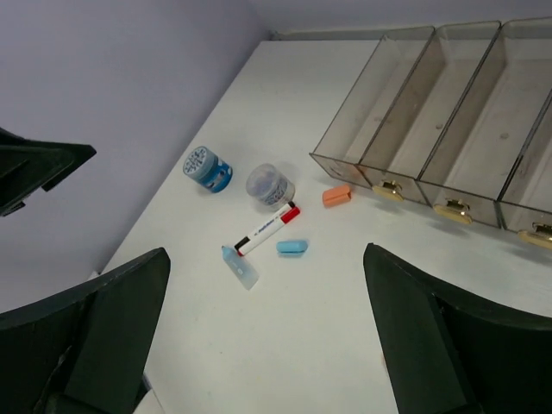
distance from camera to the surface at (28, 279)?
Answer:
It's about 72.5 cm away.
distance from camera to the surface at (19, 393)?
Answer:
It's about 6.5 cm away.
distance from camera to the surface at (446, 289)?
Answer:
It's about 9.2 cm away.
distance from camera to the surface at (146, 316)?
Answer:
It's about 12.3 cm away.
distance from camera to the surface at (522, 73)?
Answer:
It's about 40.9 cm away.
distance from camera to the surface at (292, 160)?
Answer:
It's about 57.8 cm away.
